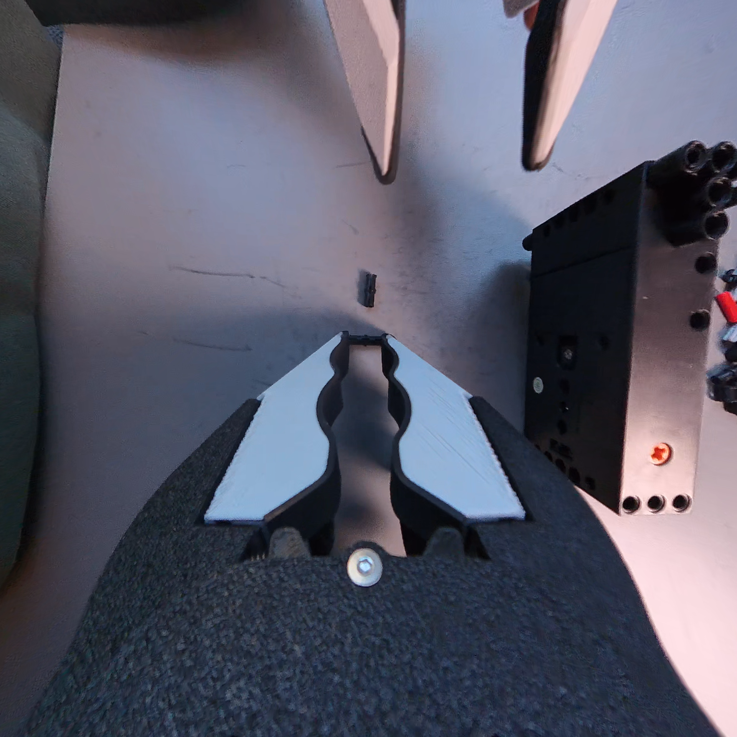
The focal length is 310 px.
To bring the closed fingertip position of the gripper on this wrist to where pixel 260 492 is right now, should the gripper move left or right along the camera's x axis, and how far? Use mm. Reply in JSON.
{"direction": "left", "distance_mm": 24}

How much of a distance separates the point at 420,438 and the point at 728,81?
0.274 m

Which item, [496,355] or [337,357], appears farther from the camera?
[496,355]

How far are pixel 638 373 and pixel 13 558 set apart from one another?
0.832 ft

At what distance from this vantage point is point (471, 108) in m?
0.167

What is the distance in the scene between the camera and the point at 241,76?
0.165 meters

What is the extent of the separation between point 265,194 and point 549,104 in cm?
13.1

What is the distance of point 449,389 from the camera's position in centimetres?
10.0

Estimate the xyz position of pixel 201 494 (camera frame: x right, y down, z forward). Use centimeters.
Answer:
(-3.6, 2.7, 6.7)

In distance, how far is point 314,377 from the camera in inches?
4.09

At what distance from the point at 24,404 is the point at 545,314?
232 millimetres

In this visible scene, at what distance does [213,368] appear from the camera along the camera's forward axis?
15.2cm

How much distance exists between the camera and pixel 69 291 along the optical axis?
0.500 ft

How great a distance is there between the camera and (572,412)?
116mm

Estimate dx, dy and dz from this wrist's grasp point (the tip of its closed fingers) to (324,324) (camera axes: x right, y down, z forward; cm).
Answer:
(-2.2, -0.7, 0.3)

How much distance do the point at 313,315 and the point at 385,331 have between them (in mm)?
37

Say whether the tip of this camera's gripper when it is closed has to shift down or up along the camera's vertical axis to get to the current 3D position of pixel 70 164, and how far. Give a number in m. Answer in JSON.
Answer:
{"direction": "up", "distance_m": 0.090}

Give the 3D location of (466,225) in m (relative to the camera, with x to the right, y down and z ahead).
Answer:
(0.051, -0.075, 0.162)

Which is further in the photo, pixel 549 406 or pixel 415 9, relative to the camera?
pixel 415 9

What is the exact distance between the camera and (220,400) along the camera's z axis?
15.0 centimetres

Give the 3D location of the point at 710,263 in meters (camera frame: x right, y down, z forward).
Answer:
(0.099, -0.030, 0.089)

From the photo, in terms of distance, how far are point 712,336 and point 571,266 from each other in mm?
113

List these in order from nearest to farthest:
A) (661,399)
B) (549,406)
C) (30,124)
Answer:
(661,399) → (549,406) → (30,124)

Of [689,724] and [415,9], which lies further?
[415,9]

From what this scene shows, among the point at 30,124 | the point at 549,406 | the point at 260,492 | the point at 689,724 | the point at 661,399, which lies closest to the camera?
the point at 689,724

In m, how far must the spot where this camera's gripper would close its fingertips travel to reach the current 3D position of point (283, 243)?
0.066

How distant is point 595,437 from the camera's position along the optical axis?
0.346ft
